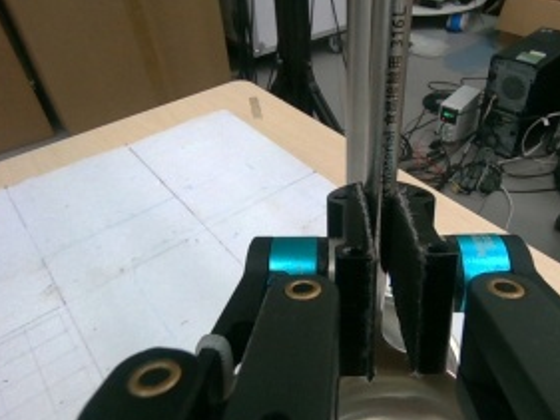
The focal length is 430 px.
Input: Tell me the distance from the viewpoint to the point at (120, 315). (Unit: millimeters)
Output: 347 millimeters
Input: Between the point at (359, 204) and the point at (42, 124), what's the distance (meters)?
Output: 1.901 meters
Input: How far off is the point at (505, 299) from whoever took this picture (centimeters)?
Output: 6.2 centimeters
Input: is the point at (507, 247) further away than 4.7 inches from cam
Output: no
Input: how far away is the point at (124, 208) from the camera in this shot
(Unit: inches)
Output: 17.6 inches
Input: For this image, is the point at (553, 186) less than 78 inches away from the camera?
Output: yes
